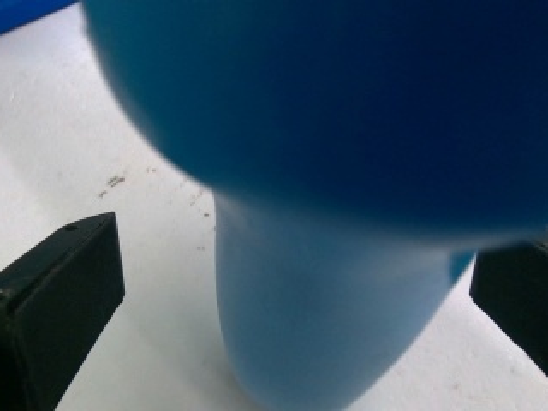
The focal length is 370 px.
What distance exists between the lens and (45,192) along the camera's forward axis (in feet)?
0.642

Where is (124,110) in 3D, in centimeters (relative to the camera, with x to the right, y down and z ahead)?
(-9.4, -6.0, 23.0)

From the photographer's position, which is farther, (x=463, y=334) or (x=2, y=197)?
(x=2, y=197)

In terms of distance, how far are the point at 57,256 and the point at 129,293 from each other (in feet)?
0.334

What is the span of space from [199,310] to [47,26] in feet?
0.877

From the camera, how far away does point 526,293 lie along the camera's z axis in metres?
0.080

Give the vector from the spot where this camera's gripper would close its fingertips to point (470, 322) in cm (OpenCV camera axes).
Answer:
(7.6, 4.2, 4.3)

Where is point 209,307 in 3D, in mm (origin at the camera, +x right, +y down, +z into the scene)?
(-28, 44, 161)

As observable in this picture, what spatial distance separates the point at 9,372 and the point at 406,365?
0.135m

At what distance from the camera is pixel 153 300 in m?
0.163

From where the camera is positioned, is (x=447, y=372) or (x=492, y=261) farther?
(x=447, y=372)

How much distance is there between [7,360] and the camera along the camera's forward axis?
0.057m

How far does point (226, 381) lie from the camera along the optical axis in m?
0.145

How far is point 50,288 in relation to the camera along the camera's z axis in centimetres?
6.4

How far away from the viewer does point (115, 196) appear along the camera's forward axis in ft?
0.636

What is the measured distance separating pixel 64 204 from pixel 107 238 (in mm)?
129

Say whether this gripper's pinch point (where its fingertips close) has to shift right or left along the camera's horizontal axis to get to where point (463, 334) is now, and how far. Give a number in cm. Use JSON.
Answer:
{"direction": "right", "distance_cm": 7.2}

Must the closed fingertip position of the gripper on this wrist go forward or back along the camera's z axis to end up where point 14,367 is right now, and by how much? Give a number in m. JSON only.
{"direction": "back", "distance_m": 0.056}

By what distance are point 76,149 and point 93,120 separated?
2.4cm

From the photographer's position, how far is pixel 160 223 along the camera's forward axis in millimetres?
184

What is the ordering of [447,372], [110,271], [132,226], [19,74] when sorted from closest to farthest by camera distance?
[110,271] → [447,372] → [132,226] → [19,74]

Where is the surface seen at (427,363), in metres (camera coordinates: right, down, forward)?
(0.060, 0.062, 0.147)

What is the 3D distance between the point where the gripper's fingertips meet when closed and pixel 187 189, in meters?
0.099

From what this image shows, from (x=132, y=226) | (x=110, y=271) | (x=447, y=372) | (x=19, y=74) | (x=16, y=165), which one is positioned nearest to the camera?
(x=110, y=271)

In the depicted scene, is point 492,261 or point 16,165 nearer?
point 492,261

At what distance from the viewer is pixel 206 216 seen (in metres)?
0.186
